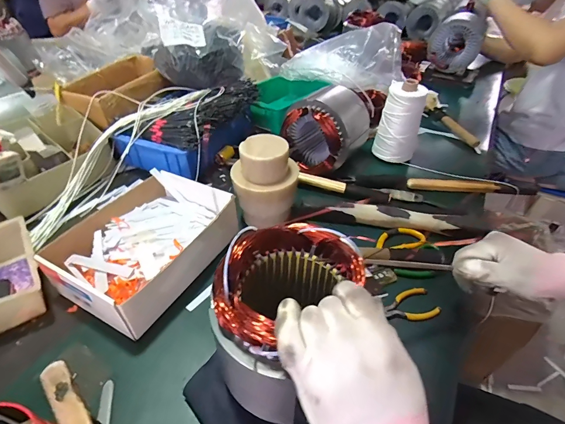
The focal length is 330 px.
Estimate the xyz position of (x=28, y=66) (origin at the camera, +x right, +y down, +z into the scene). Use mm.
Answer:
(-903, -517, 1166)

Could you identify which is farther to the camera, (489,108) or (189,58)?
(489,108)

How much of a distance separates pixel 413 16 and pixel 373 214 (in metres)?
1.605

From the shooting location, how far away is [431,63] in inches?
46.34

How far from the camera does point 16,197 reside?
59.3 cm

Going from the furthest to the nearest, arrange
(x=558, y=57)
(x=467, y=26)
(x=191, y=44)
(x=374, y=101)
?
(x=467, y=26) > (x=558, y=57) > (x=374, y=101) > (x=191, y=44)

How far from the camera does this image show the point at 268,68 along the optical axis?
3.300 feet

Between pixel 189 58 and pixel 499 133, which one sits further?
pixel 499 133

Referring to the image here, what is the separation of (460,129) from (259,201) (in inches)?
24.84

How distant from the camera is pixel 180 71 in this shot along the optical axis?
2.533 feet

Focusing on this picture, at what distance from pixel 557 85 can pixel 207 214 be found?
53.37 inches

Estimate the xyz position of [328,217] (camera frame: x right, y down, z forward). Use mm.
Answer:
(86, 10, 613)

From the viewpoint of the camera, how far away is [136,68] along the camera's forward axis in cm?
91.5

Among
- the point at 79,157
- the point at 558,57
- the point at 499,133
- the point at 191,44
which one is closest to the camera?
the point at 79,157

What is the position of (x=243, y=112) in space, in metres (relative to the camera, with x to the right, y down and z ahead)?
(-0.086, -0.220, 0.724)

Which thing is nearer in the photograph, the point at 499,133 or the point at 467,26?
the point at 467,26

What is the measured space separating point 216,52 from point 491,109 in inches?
33.49

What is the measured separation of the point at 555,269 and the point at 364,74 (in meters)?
0.800

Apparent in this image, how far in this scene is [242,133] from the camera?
0.868 meters

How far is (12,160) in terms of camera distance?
1.818ft

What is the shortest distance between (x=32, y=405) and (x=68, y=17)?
2139 mm

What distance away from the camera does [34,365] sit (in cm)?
41.1

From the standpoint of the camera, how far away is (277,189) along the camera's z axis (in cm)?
51.9
